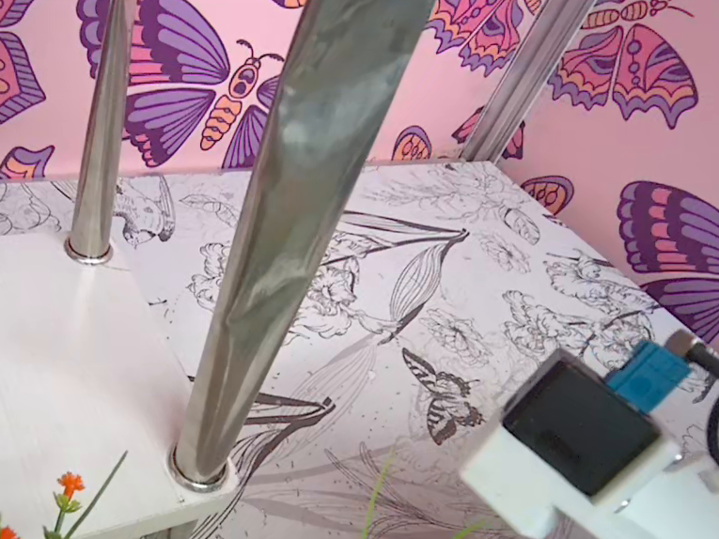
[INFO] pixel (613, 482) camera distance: 19.5 centimetres.
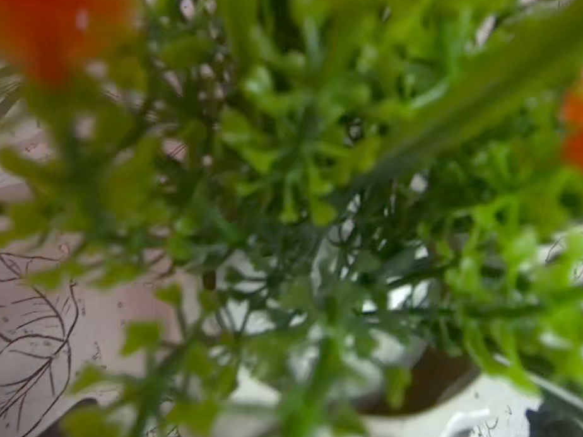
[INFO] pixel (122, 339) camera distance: 16.2 centimetres.
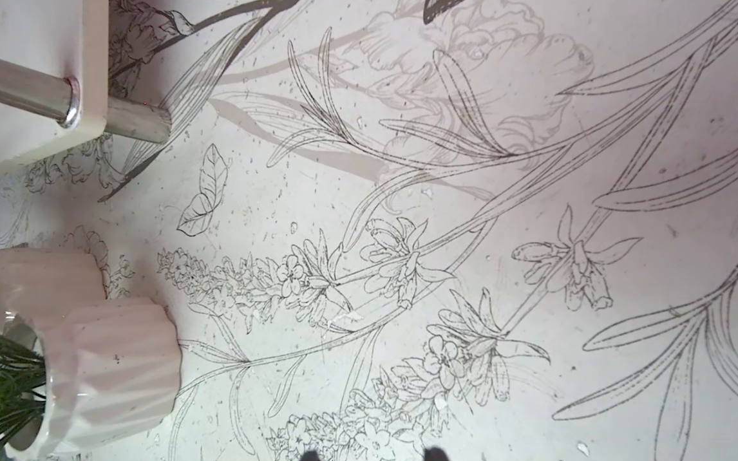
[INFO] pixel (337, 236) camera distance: 23.9 centimetres.
